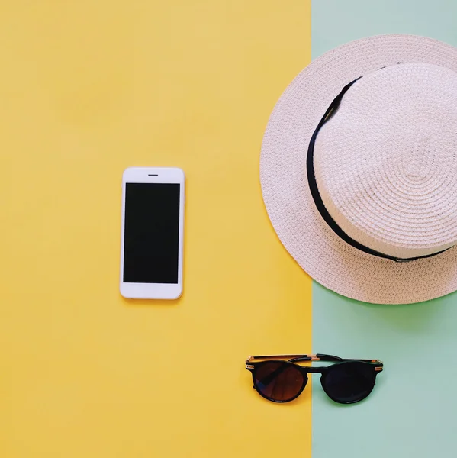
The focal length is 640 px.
Where along the depth axis is the sunglasses lens seen at 349,382, counting from the camera in cm? Answer in JSON.
Answer: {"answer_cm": 66.4}
Where along the depth axis is the phone white bezel, counting from the camera in cm? Answer in JSON.
Answer: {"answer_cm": 67.4}
Where along the depth axis is the sunglasses, counting from the camera in cm? Answer in JSON.
Answer: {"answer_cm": 66.0}
Where along the depth axis is the sunglasses frame, counting from the camera in cm? Answer in JSON.
Answer: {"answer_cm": 65.3}
